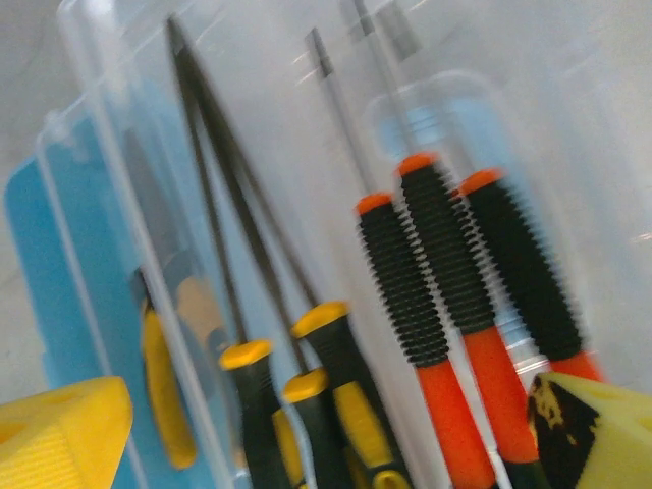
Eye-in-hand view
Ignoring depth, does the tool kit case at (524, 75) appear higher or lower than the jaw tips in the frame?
Higher.
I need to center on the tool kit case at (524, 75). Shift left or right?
Right.
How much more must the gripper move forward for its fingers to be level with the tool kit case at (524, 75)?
Approx. 137 mm.
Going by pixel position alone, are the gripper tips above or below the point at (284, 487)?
Above.
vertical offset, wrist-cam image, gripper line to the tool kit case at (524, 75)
Up 62 mm.
